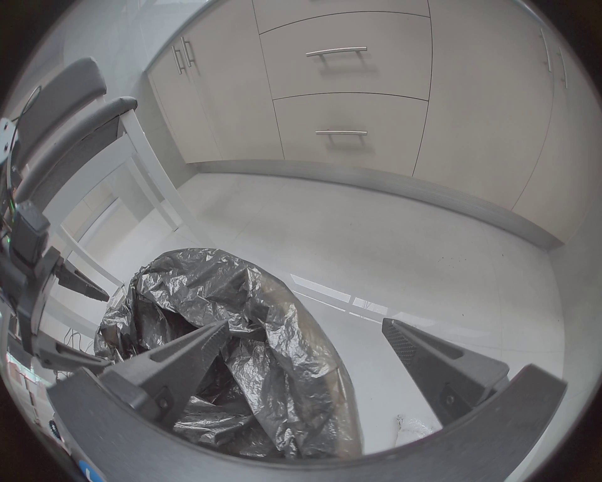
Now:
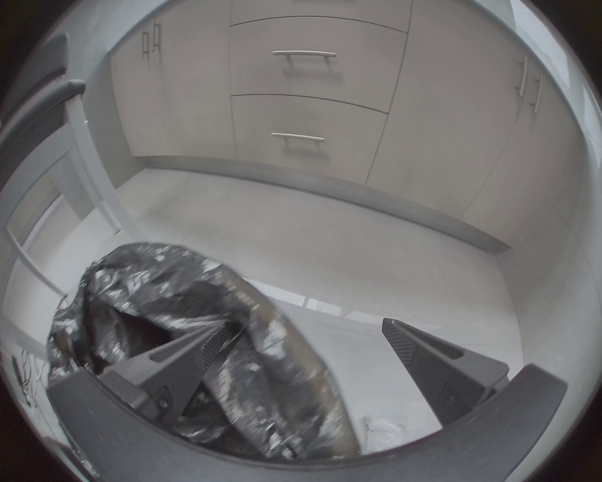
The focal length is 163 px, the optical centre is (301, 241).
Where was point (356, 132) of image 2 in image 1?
[398, 123]
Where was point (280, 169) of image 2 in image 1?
[326, 166]
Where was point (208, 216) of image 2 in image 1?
[260, 213]
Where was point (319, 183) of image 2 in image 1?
[365, 177]
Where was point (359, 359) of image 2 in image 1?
hidden
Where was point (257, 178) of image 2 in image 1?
[304, 176]
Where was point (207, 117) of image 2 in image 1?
[252, 122]
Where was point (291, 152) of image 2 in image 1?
[335, 148]
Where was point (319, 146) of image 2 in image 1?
[362, 140]
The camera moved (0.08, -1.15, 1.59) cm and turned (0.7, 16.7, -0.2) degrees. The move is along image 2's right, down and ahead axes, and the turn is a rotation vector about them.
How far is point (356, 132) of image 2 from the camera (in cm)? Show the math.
Match in image 1: (398, 123)
Lens distortion: too large to triangulate
Estimated depth: about 37.2 cm
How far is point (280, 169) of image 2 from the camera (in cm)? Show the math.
Match in image 1: (326, 166)
Lens distortion: small
Corrected for the turn = (326, 166) rotated by (-0.7, -16.7, 0.2) degrees = (278, 169)
Parallax in x = 278 - 280 = -2 px, too small to triangulate
Estimated depth: about 55.8 cm
